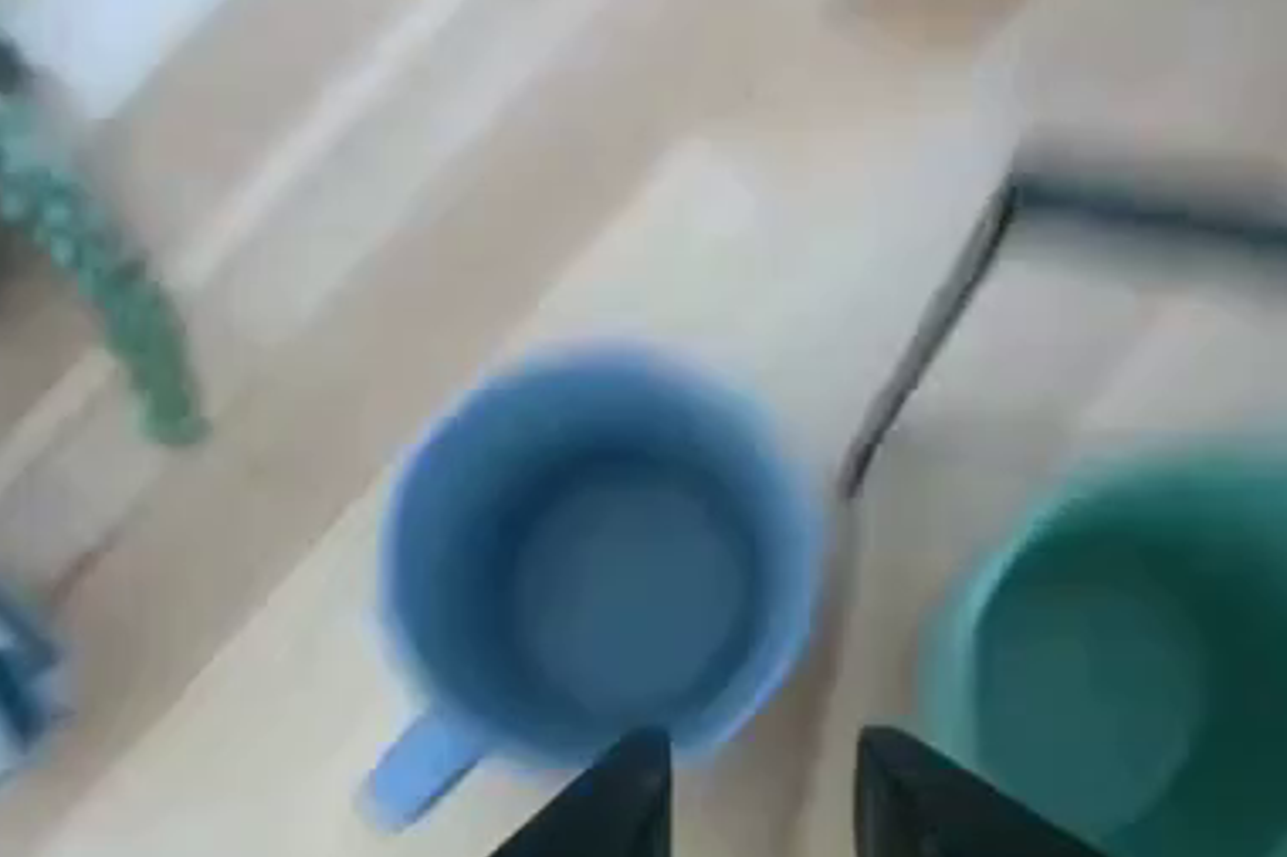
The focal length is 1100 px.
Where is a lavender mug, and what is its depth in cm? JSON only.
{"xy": [594, 584], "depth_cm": 32.2}
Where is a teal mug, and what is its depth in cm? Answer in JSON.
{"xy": [1227, 719], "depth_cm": 26.7}
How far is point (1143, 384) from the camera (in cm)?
33.6
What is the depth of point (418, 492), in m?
0.24
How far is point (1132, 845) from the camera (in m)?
0.27
